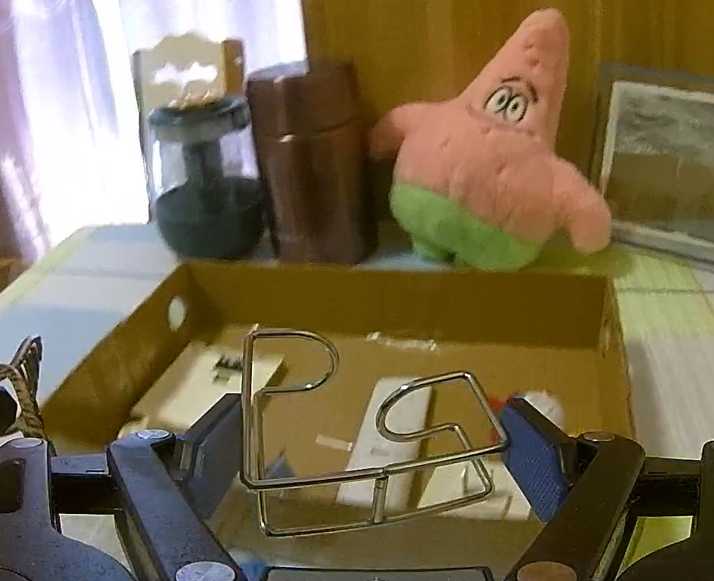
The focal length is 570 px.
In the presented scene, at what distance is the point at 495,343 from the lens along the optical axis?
1.412ft

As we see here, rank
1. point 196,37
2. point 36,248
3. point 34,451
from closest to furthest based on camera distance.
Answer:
point 34,451 < point 196,37 < point 36,248

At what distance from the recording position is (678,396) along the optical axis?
0.36m

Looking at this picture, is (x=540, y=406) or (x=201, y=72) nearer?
(x=540, y=406)

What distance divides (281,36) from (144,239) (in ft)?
3.04

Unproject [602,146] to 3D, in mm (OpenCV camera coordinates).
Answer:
(241, -141, 525)

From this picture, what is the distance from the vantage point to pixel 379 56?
1.827ft

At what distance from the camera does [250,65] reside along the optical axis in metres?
1.41

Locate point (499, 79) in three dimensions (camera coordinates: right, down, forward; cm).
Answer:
(12.8, -19.0, 49.2)

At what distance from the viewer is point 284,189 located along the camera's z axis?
1.781ft

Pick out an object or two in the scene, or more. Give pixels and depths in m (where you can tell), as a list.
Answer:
- clip (23, 385)
- box (400, 299): 0.435 m
- bent wire stand (377, 431)

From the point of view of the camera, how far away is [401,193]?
0.53 metres

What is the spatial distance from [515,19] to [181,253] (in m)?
0.41

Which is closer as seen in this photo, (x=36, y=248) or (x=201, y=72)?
(x=201, y=72)

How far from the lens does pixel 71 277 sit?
1.994 feet

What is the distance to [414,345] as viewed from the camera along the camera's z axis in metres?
0.45

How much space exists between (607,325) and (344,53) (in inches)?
14.82

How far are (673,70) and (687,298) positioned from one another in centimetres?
23.7
